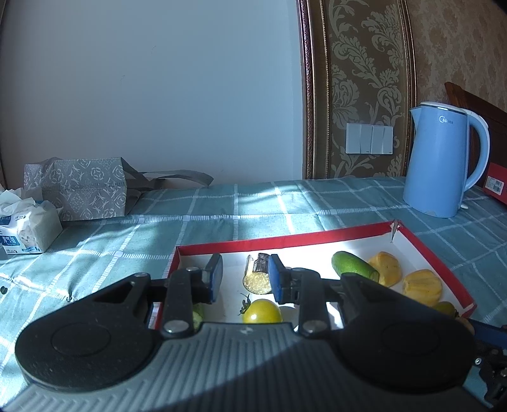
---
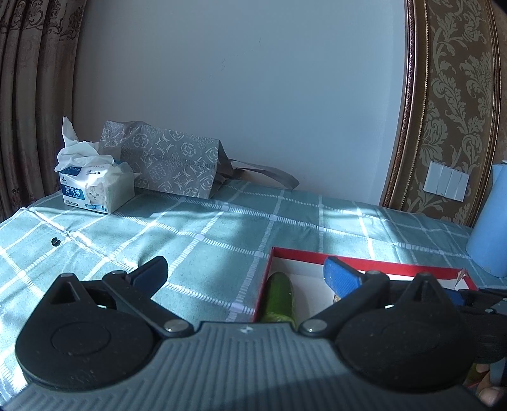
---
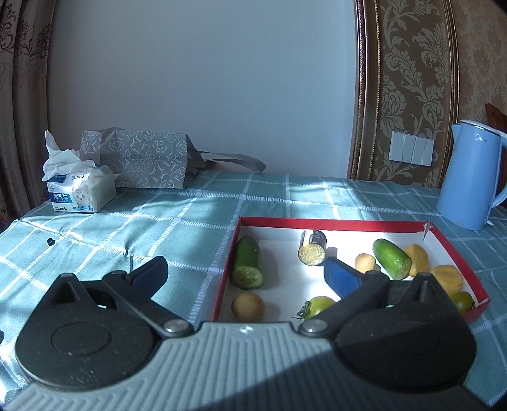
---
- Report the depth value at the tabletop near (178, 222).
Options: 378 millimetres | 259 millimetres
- 378 millimetres
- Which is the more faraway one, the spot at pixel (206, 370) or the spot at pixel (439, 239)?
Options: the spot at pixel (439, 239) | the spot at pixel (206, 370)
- the spot at pixel (439, 239)
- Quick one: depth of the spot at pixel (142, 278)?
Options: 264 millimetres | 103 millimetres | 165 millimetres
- 103 millimetres
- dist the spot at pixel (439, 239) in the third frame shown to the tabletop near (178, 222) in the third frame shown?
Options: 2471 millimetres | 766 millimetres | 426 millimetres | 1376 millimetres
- 426 millimetres
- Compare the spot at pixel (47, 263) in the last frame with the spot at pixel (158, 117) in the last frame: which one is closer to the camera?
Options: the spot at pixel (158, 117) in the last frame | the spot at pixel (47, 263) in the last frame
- the spot at pixel (47, 263) in the last frame
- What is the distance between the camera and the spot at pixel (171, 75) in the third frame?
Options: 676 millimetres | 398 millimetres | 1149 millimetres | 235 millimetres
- 676 millimetres
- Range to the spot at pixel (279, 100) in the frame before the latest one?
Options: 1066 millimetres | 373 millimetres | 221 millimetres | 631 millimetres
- 631 millimetres
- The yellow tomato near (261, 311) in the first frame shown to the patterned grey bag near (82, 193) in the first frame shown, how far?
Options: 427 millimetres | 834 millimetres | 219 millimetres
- 427 millimetres
